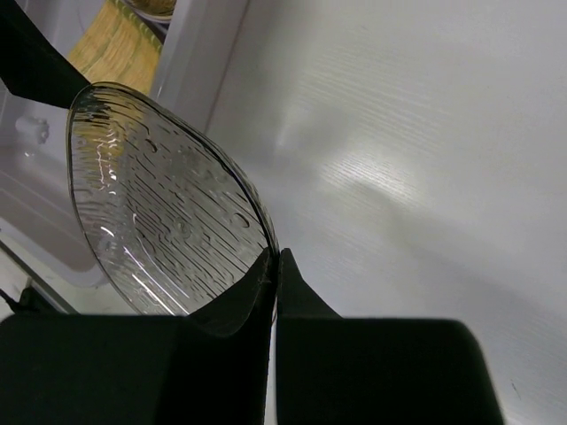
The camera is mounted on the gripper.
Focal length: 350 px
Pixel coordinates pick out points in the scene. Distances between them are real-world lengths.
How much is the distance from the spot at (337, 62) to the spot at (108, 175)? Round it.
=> about 25 centimeters
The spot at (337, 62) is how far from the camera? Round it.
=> about 35 centimeters
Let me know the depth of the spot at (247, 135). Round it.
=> about 39 centimeters
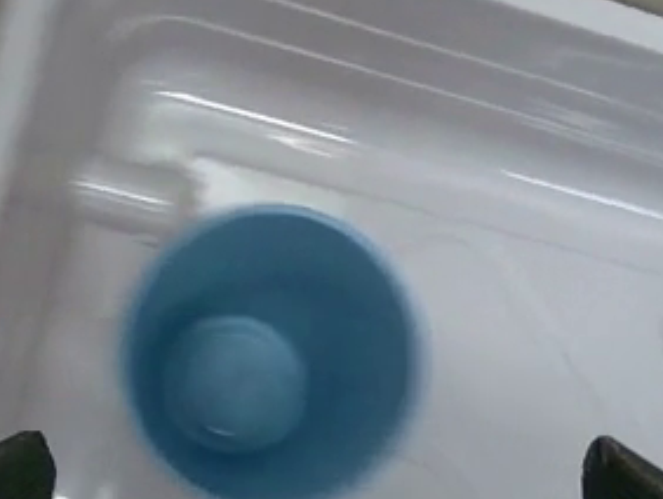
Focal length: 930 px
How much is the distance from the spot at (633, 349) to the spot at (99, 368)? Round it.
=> about 25 centimeters
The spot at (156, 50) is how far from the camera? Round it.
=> about 41 centimeters
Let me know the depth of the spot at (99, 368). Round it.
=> about 40 centimeters
